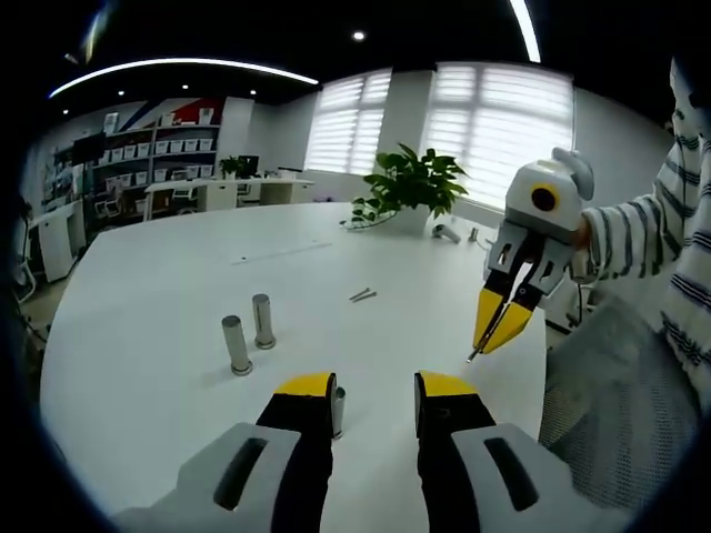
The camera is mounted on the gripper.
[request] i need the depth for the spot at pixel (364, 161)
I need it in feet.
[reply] 10.4
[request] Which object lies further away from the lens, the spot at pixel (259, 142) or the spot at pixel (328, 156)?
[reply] spot at pixel (259, 142)
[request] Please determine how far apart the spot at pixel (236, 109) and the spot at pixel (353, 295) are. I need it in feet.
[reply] 18.2
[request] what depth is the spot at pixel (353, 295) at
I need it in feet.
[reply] 1.3
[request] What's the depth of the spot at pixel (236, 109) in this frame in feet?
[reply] 11.7
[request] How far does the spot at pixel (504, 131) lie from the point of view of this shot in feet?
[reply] 6.3
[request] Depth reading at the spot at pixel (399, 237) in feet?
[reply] 2.8
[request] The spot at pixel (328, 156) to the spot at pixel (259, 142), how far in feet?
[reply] 7.3
